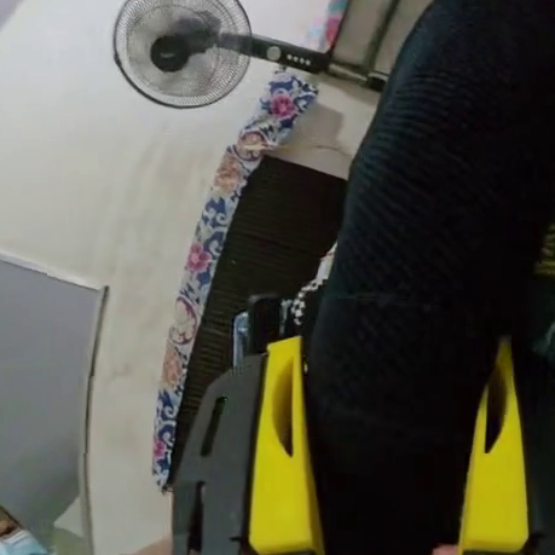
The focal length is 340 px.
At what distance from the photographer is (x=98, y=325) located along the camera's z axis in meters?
1.875

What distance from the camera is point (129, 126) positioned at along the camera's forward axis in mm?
1852

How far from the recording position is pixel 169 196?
6.049 feet

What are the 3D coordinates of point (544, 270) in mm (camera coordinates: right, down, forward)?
(137, -10, 142)

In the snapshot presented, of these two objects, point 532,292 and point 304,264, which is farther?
point 304,264

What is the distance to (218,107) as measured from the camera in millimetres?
1827

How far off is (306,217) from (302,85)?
72.4 cm

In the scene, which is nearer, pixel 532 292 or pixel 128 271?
pixel 532 292

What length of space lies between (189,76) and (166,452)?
5.772 feet

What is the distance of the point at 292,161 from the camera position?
1677 mm

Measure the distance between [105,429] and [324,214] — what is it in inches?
68.64

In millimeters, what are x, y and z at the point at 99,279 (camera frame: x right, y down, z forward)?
(-996, -21, 1868)

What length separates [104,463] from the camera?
189.4 centimetres

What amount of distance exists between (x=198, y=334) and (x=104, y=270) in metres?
0.700

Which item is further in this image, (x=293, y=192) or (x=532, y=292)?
(x=293, y=192)

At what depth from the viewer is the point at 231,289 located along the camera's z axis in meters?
1.641

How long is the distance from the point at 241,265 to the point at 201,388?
0.621 metres

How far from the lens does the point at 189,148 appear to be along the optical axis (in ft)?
6.027

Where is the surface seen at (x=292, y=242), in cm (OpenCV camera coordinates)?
(6.3, -16.2, 162.2)

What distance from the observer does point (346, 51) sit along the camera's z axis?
152.5 cm

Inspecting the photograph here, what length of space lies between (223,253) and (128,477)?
4.881 ft
